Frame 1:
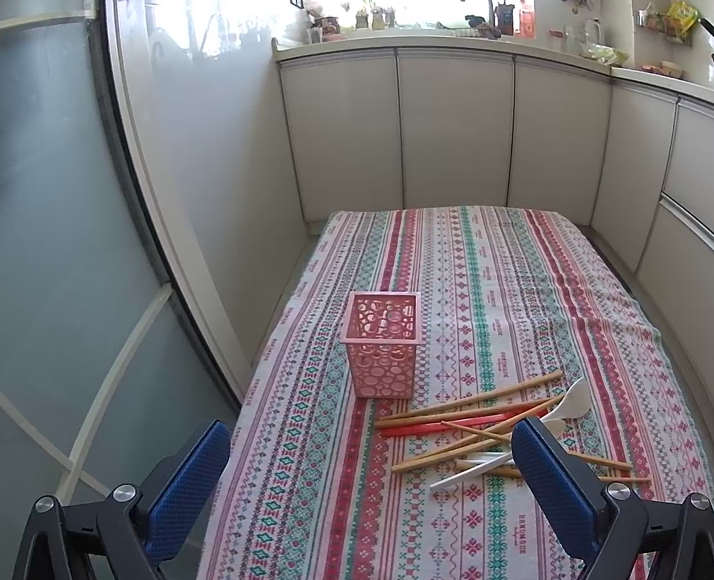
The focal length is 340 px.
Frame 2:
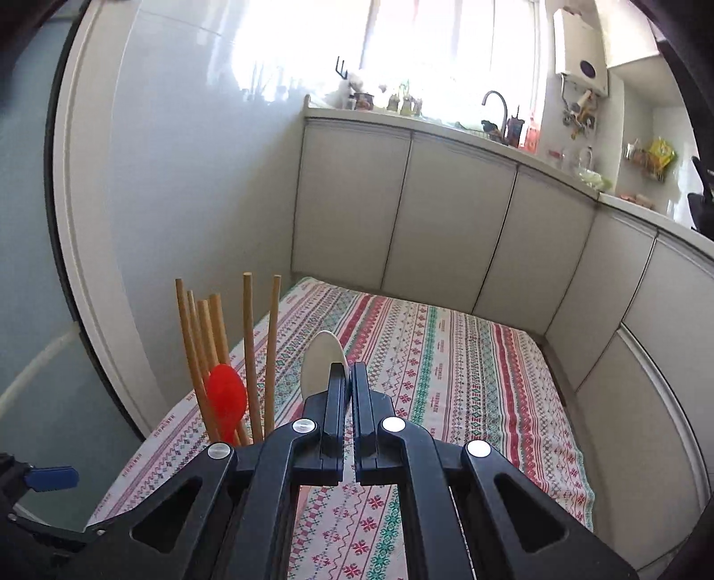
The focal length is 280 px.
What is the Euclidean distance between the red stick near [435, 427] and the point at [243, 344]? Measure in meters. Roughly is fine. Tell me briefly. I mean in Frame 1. I'd say 0.63 m.
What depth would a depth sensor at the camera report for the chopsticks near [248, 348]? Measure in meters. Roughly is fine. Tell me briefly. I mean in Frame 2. 0.14 m or so.
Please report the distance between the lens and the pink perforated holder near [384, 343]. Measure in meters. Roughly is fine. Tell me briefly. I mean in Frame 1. Around 0.31 m.
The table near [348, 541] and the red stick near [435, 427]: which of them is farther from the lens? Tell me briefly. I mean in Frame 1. the red stick
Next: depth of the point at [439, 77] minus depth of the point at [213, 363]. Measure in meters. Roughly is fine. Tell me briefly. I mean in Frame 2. 0.96 m farther.
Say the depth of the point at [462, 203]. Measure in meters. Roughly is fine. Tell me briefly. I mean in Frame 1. Looks like 1.24 m.
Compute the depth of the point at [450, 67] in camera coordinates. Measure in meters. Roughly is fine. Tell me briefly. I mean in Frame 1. Depth: 0.93 m.
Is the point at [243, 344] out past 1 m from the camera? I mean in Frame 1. no
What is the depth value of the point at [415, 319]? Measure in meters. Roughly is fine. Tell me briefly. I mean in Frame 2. Maybe 0.57 m.
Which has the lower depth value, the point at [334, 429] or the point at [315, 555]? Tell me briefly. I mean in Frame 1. the point at [315, 555]
